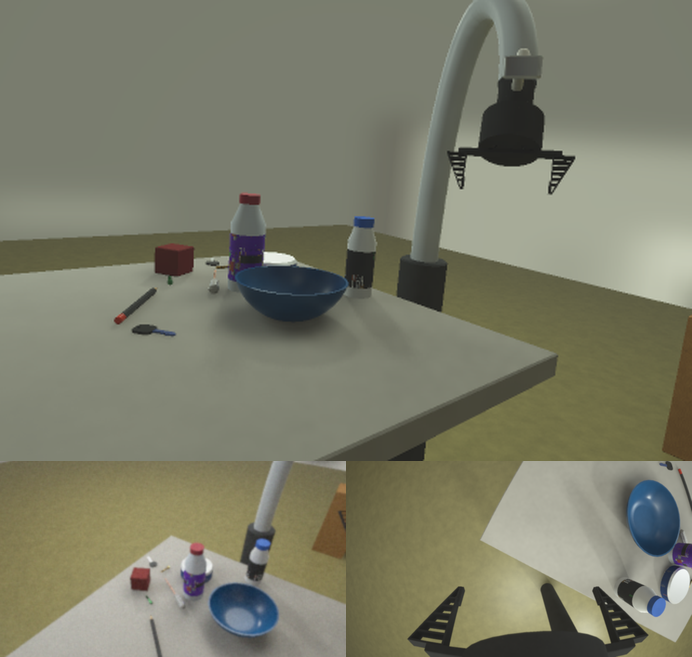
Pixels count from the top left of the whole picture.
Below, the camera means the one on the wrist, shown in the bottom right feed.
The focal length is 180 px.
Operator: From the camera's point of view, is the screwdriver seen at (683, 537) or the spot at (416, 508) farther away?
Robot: The spot at (416, 508) sits farther back.
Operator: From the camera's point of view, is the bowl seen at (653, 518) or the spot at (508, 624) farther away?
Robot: The spot at (508, 624) sits farther back.
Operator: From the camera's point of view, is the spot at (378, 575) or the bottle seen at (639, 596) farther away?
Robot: The spot at (378, 575) sits farther back.
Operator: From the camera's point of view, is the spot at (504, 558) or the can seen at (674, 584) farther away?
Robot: The spot at (504, 558) sits farther back.
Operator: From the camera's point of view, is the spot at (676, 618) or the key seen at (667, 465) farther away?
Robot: The spot at (676, 618) sits farther back.
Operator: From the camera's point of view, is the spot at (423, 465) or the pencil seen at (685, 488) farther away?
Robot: The spot at (423, 465) sits farther back.
